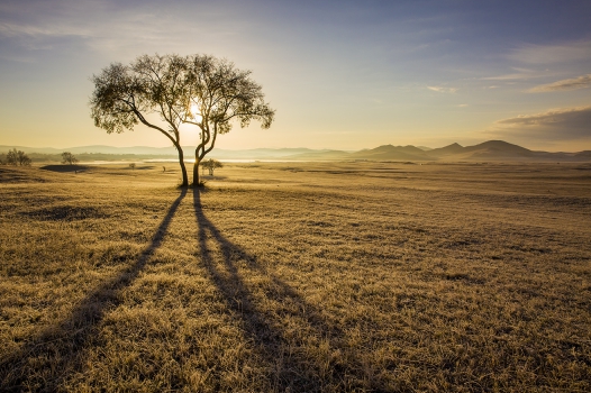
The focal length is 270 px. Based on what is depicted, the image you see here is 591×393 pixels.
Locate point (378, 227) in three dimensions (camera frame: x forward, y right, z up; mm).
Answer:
(14112, 4240, -1617)

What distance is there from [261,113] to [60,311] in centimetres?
2417

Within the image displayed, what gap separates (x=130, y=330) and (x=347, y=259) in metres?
6.60

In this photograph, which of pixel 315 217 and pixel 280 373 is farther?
pixel 315 217

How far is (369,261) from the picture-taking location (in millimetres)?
9364

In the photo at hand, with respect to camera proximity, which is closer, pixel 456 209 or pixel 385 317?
pixel 385 317

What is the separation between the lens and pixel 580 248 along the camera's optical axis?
11.8m

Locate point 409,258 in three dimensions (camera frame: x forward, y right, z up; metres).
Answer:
(9.75, 4.05, -2.24)

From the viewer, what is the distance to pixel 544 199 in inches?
1122

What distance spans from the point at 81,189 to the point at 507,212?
33.1m

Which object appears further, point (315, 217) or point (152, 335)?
point (315, 217)

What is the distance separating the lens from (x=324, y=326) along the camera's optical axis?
5355mm

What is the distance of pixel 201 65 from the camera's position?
24.6m

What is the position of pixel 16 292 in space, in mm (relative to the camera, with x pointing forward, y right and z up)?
(6022, -6385, -2201)

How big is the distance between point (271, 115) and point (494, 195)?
25.8 metres

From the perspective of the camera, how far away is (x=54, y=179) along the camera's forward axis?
29.6 meters

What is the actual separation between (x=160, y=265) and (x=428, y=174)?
240 feet

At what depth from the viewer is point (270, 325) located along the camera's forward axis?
531 centimetres

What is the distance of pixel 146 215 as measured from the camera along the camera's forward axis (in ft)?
47.8

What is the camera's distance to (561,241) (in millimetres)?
12639

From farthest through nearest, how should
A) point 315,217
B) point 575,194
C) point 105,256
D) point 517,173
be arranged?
point 517,173, point 575,194, point 315,217, point 105,256

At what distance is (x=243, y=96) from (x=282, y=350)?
25.4 m

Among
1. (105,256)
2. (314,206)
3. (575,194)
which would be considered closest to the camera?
(105,256)
